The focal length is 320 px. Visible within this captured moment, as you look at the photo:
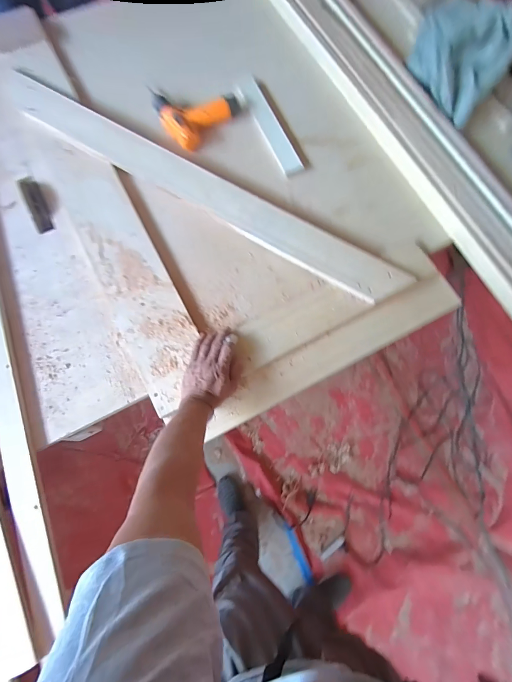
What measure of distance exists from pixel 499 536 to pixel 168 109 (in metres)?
1.95

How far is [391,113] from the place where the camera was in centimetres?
86.4

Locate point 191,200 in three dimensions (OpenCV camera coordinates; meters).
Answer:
(-0.149, -0.332, 0.792)

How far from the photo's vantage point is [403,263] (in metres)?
0.75

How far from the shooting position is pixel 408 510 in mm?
1289

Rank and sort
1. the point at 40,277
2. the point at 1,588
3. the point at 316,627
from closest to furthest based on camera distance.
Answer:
the point at 1,588
the point at 40,277
the point at 316,627

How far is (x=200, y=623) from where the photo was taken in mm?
225

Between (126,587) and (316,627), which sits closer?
(126,587)

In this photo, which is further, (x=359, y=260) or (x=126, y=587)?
(x=359, y=260)

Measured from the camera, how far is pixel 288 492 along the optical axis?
130.6 cm

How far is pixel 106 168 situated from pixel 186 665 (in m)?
0.96

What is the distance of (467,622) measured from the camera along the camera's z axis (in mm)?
1138

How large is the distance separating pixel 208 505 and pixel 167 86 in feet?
4.77

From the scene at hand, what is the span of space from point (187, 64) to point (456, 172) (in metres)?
0.81

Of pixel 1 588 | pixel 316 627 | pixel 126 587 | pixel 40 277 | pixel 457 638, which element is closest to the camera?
pixel 126 587

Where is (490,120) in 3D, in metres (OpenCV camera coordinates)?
(0.653, -0.611, 0.903)

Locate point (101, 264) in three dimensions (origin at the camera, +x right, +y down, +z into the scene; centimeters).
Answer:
(-35.7, -17.5, 77.8)

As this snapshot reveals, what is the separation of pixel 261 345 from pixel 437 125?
0.74 metres

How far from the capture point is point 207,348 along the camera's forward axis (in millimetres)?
681

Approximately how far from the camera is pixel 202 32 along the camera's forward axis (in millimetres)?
961

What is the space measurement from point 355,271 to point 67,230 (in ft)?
2.28

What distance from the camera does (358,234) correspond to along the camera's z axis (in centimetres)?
79.9
